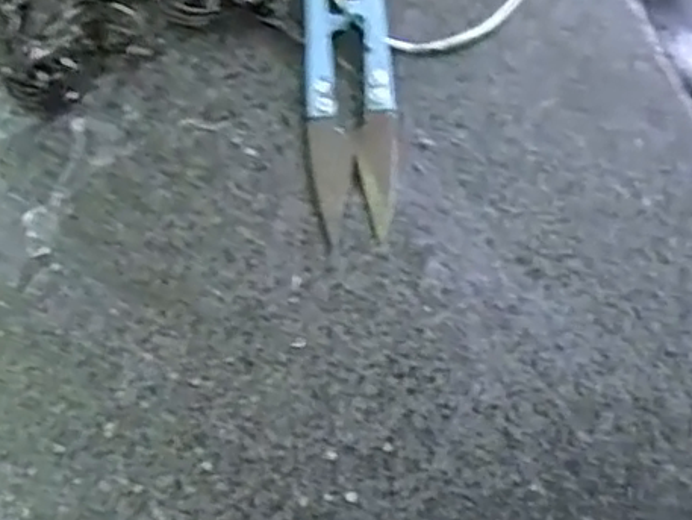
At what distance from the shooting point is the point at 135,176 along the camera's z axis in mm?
234

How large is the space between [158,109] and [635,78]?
13.1cm

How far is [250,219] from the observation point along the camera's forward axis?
0.749 ft

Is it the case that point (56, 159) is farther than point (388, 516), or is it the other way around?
point (56, 159)

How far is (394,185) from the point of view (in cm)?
22.8

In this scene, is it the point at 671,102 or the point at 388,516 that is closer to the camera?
the point at 388,516

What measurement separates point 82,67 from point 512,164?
4.77 inches

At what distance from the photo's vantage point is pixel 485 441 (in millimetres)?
206

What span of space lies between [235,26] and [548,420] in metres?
0.138

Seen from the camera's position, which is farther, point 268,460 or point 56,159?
point 56,159

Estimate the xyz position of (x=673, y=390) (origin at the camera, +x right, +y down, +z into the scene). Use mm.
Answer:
(82, 33, 208)

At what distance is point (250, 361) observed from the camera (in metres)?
0.215

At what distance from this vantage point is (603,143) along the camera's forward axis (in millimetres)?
232

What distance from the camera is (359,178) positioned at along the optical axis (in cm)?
22.8

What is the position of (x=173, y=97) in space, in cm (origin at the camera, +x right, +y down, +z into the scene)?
(-4.8, -4.4, 24.1)

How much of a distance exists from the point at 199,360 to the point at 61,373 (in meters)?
0.035

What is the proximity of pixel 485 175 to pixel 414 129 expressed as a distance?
0.075ft

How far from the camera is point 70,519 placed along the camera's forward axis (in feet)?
0.670

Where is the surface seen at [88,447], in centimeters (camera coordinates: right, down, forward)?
(-6.5, 4.7, 21.0)

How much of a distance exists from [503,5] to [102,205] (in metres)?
0.124

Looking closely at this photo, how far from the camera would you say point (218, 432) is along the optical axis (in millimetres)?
210
